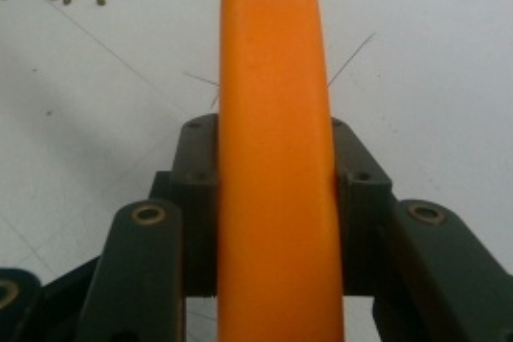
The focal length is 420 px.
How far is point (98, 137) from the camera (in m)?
0.200
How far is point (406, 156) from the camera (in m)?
0.216
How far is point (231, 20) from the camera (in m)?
0.098
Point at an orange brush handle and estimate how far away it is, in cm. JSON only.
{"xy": [279, 244], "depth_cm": 7.5}
